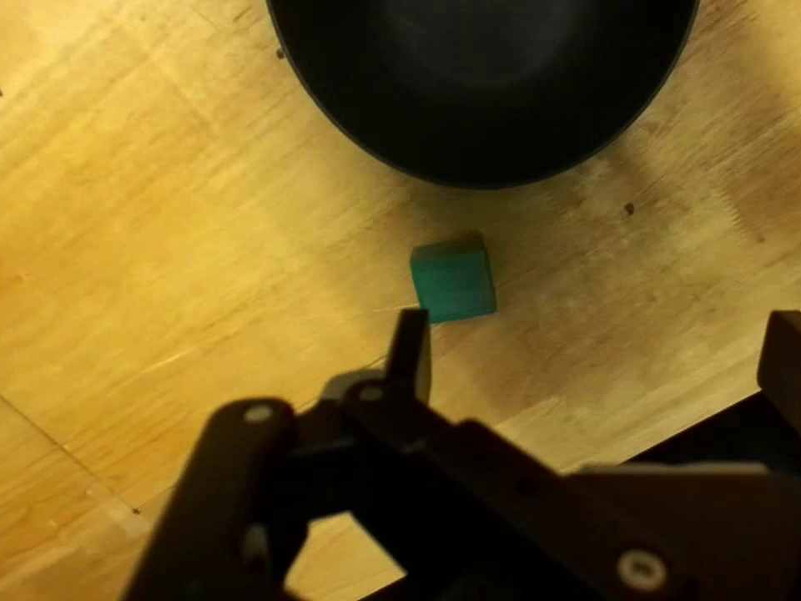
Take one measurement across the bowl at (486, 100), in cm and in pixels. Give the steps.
True size ~ 14.6 cm
Edge pixels: (309, 94), (657, 94)
Size in pixels = 657 - 309 = 348 px
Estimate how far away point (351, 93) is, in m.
0.279
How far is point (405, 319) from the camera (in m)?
0.148
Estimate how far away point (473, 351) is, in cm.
38.4
